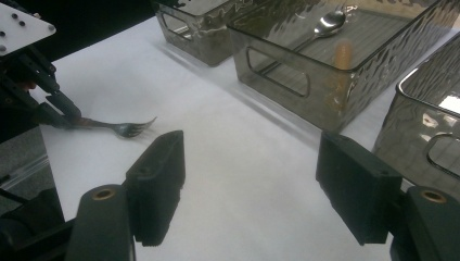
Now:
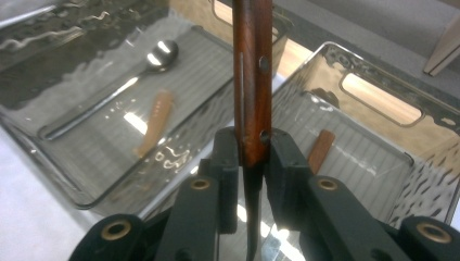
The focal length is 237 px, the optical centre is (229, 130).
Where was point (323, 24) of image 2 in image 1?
hidden
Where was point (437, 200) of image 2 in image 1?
out of view
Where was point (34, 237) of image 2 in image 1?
[256, 140]
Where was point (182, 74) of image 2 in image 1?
[349, 36]
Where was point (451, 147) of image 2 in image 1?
out of view
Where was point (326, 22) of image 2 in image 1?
hidden
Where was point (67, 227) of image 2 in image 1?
[282, 135]
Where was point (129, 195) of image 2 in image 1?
[360, 87]
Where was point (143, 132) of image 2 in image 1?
hidden
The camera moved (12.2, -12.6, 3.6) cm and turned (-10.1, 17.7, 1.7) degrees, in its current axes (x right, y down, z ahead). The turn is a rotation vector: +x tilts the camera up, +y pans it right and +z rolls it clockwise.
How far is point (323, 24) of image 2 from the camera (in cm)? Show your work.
Match in image 1: hidden, so can't triangulate
Depth by eye ≈ 150.0 cm
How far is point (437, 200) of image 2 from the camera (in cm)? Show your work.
Match in image 1: out of view, so can't triangulate
Depth by eye ≈ 18.3 cm
